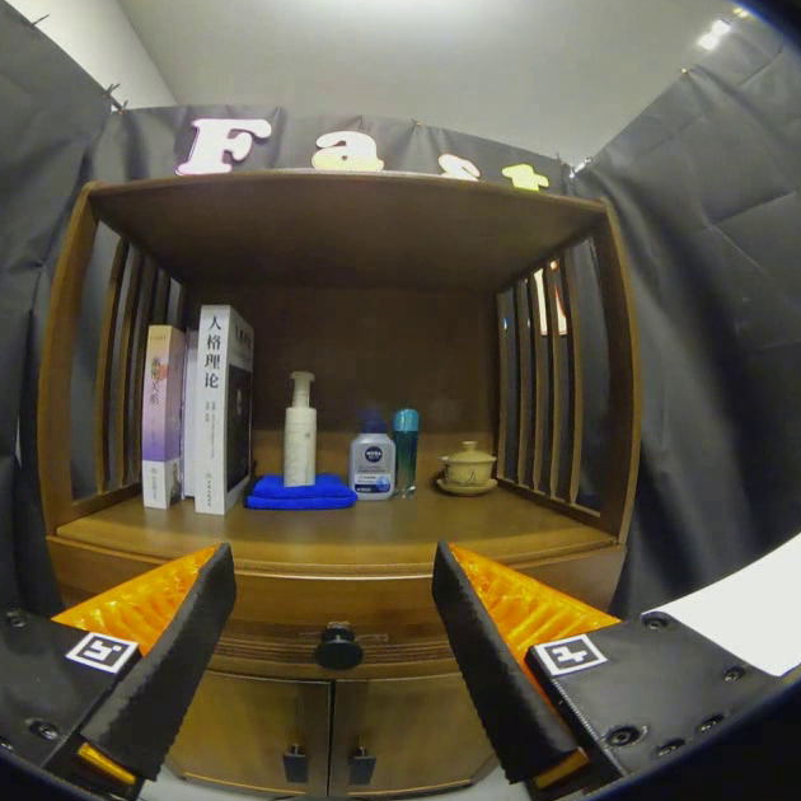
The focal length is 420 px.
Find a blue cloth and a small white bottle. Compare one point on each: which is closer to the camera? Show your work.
Blue cloth: pixel (327, 493), depth ≈ 48.9 cm
Small white bottle: pixel (299, 415), depth ≈ 55.2 cm
Depths: 48.9 < 55.2
Answer: blue cloth
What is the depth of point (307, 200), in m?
0.393
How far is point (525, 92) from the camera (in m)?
1.575
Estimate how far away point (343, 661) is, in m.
0.237
